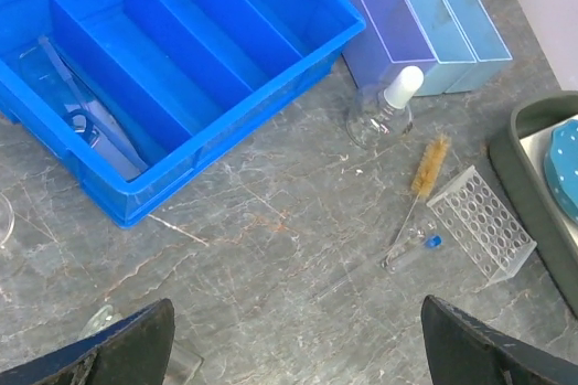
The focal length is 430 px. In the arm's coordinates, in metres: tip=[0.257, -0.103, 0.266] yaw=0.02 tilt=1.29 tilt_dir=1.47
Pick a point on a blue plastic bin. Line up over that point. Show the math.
Blue plastic bin: pixel (191, 66)
Going straight down, the gripper lands at: (188, 379)
Error right in the image ≈ -0.029 m
Error up in the image ≈ 0.309 m
Image right, in the arm's axes = (cos(yaw), sin(yaw)) = (cos(0.02), sin(0.02)) = (1.000, 0.020)
Image up, in the arm's axes = (-sin(yaw), cos(yaw)) = (-0.020, 1.000)
Move = error right × image right + error up × image up = -0.029 × (1.000, 0.020) + 0.309 × (-0.020, 1.000) = (-0.035, 0.308) m
Target = tip + move = (0.257, -0.103) + (-0.035, 0.308) = (0.222, 0.205) m
Length of the move = √((-0.035)² + 0.308²) = 0.310 m
Lined up before moving (within 0.02 m)? 0.310 ≥ 0.02, so no
